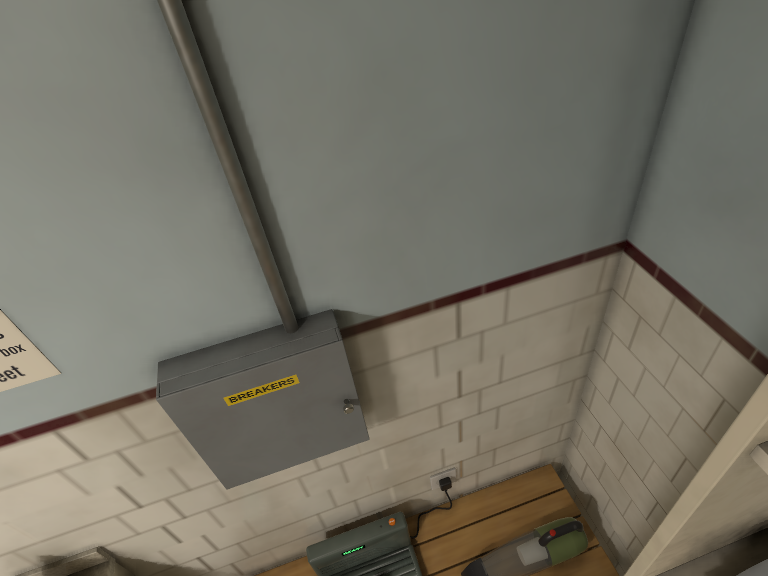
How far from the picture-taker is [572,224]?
3.092 ft

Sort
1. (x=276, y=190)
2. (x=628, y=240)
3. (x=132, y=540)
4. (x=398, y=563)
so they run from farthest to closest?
(x=398, y=563)
(x=132, y=540)
(x=628, y=240)
(x=276, y=190)

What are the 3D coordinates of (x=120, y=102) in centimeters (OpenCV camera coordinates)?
(-31.5, -22.2, 57.3)

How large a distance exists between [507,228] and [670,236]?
307 millimetres

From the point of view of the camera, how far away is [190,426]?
85.2 cm

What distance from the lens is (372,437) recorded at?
121.9 cm

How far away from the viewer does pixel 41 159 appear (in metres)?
0.59

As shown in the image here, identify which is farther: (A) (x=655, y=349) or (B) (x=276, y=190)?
(A) (x=655, y=349)

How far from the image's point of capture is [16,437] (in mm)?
859

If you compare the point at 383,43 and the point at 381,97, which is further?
the point at 381,97

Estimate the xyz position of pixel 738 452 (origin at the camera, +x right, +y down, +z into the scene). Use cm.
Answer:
(26.2, 12.2, 35.4)

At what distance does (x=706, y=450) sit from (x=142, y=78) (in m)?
1.18

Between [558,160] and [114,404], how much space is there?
0.91m

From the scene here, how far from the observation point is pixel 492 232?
891 mm

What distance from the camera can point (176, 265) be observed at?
73.5 centimetres

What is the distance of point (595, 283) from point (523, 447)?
681mm

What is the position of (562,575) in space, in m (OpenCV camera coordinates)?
(0.523, 0.843, 1.405)

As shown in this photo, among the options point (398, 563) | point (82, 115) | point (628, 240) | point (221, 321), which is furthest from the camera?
point (398, 563)

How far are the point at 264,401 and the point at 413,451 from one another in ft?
1.97

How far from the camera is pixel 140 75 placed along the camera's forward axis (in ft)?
1.84

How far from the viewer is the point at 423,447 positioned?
4.370ft

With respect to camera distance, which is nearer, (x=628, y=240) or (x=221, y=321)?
(x=221, y=321)

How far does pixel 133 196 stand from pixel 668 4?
2.673ft
